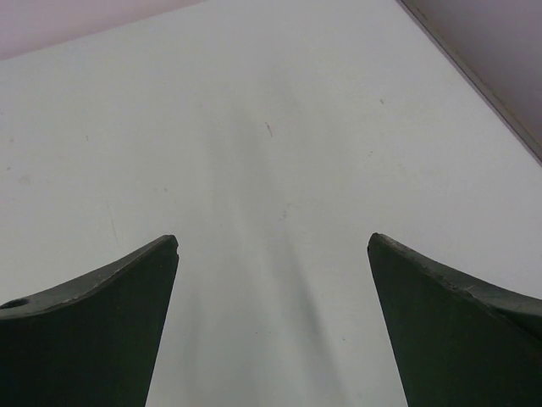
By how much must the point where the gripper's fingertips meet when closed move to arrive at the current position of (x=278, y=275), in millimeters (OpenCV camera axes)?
(4, 48, 157)

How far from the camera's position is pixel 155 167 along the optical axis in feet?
1.249

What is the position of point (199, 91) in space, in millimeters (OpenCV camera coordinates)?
(-99, -150, 433)

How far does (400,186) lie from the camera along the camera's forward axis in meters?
0.337

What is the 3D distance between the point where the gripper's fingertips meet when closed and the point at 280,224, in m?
0.181

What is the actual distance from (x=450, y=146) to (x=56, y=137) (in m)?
0.475

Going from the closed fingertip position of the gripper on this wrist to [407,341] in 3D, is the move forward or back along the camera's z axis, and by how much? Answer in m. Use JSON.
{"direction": "back", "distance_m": 0.041}

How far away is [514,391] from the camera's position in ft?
0.211

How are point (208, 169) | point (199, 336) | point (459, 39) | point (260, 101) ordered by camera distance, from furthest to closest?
point (459, 39) → point (260, 101) → point (208, 169) → point (199, 336)

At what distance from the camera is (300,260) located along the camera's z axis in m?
0.311

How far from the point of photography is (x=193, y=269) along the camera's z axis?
318 millimetres

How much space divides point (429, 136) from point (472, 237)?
0.396ft

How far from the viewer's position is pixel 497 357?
6.4 cm

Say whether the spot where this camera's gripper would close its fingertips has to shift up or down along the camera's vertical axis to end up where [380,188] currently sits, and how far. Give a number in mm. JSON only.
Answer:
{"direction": "up", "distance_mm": 34}

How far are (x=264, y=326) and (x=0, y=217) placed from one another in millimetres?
326

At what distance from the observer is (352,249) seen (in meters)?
0.311

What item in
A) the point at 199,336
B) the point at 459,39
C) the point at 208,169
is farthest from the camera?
the point at 459,39

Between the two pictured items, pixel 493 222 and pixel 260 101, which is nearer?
pixel 493 222

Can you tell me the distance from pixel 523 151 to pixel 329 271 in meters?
0.245

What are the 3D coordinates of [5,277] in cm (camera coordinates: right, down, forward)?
(-27.5, 7.4, 33.4)

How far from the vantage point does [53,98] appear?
458 millimetres

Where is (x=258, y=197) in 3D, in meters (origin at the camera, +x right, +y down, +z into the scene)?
(-0.017, -0.008, 0.347)

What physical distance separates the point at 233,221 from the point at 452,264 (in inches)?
8.23

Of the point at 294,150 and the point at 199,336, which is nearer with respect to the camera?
the point at 199,336

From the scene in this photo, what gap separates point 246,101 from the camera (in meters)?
0.415

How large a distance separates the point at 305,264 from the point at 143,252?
20.6 centimetres

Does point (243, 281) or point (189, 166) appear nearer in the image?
point (243, 281)
